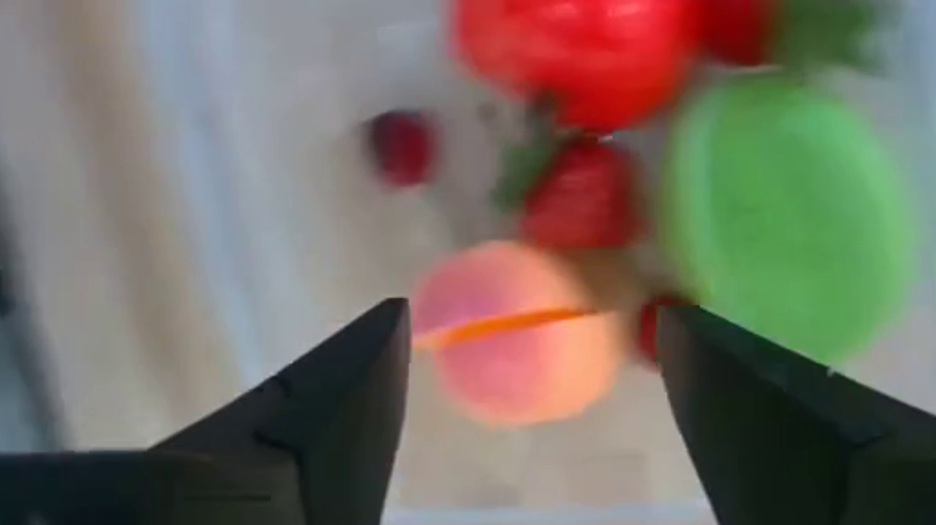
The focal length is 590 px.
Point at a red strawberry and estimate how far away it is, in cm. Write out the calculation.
Position in the image: (578, 215)
Opposite edges: (529, 193), (633, 193)
Size in pixels = 633 − 529 = 104 px
Physical size ≈ 2.7 cm
Depth = focal length × physical size ÷ size in pixels = 590 × 2.7 ÷ 104 = 15.3 cm
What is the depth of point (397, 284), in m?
0.208
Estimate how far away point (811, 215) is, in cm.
12.1
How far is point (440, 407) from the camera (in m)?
0.211
